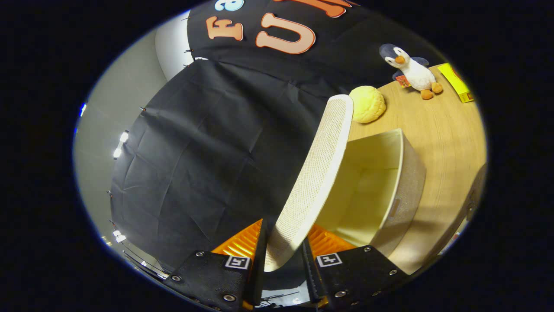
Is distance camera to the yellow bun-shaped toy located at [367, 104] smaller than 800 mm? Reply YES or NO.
YES.
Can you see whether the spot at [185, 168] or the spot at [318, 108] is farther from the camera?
spot at [318, 108]
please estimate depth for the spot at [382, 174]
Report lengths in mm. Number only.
326
